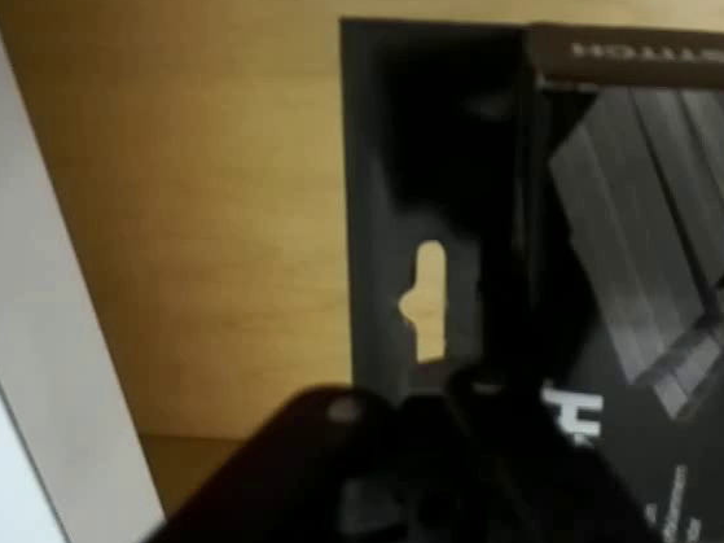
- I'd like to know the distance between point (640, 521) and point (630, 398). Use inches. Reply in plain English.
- Point (640, 521) and point (630, 398) are 2.0 in apart.
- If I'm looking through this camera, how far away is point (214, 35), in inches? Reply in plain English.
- Point (214, 35) sits 12.1 in from the camera.
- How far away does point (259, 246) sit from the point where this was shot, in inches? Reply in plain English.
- Point (259, 246) lies at roughly 14.0 in from the camera.
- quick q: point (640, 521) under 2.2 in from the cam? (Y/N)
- N
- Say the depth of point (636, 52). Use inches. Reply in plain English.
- From the viewpoint of this photo, point (636, 52) is 5.0 in away.
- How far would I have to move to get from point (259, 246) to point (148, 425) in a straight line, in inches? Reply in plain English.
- The 3D distance between point (259, 246) and point (148, 425) comes to 4.7 in.
